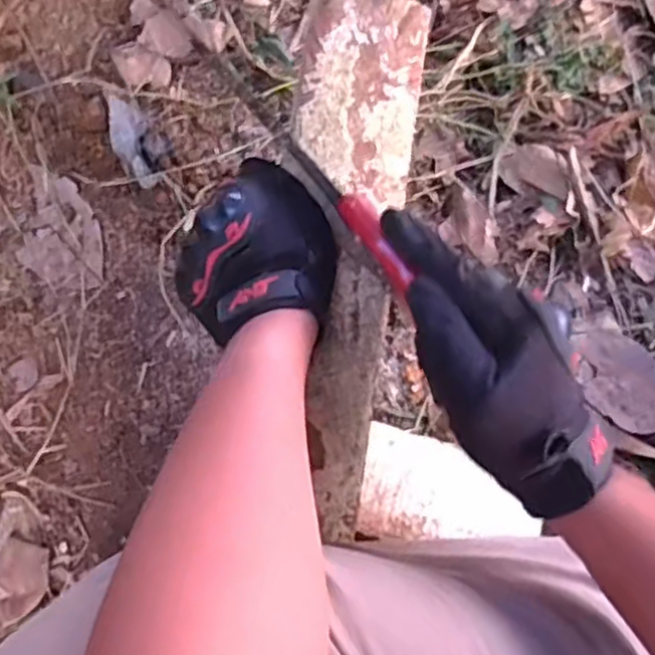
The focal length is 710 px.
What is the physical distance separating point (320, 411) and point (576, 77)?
0.443 m

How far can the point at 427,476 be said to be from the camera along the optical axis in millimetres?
500

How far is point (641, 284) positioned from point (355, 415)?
0.338 m

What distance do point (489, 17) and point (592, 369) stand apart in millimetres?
356

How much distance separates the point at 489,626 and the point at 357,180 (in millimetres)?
287

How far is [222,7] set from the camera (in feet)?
2.049

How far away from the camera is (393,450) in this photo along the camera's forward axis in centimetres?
50.1

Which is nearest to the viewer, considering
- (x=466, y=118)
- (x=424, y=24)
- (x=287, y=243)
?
(x=287, y=243)

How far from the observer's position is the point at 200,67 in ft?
2.034

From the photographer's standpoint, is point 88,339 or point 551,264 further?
point 551,264

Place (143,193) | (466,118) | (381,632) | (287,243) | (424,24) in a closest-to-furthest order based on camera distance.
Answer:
(381,632) → (287,243) → (424,24) → (143,193) → (466,118)

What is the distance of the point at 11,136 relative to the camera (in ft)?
1.917

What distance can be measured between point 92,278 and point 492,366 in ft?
1.133

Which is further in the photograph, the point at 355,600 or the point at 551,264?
the point at 551,264

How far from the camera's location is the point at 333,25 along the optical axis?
501mm

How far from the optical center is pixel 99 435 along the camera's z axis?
0.546m

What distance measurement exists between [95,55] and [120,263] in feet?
0.626

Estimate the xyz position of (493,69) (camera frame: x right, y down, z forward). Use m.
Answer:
(0.161, -0.249, 0.673)

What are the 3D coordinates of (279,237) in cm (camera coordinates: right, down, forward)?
(-2.9, -5.5, 42.7)

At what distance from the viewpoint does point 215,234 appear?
0.441 m

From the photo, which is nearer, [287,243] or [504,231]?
[287,243]

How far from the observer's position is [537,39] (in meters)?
0.691

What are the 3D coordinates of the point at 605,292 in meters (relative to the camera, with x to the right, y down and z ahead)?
(0.248, -0.031, 0.627)
